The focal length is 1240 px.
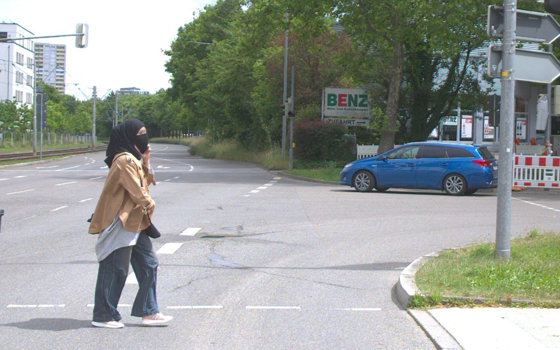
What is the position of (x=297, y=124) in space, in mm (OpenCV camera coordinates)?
(846, -2396, 58928)

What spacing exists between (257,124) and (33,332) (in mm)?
65436

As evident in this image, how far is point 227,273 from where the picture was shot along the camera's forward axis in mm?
14034

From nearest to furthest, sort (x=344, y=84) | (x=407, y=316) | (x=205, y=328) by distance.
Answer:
(x=205, y=328) → (x=407, y=316) → (x=344, y=84)

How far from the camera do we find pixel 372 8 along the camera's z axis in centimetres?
4669

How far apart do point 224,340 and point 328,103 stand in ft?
165

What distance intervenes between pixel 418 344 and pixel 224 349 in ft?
4.84

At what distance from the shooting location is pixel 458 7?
4176 centimetres

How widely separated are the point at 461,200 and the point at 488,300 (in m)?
19.9

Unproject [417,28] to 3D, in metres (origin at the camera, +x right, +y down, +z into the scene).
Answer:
(4.95, -5.24, 44.73)

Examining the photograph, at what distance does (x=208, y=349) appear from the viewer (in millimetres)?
9078

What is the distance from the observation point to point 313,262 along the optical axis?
15.1 metres

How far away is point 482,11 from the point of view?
43.2m

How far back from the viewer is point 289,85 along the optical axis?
58882mm

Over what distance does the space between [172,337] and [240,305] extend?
179cm

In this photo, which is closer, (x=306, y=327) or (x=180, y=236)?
(x=306, y=327)

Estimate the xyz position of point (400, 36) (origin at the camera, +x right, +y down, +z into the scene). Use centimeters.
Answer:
(451, -515, 4639)

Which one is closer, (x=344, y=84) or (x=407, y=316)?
(x=407, y=316)

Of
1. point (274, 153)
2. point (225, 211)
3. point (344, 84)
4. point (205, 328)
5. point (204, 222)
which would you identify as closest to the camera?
point (205, 328)

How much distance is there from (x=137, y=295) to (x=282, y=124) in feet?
161

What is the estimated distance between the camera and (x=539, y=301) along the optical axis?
11.1 m

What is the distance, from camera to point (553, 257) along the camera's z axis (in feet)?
49.0
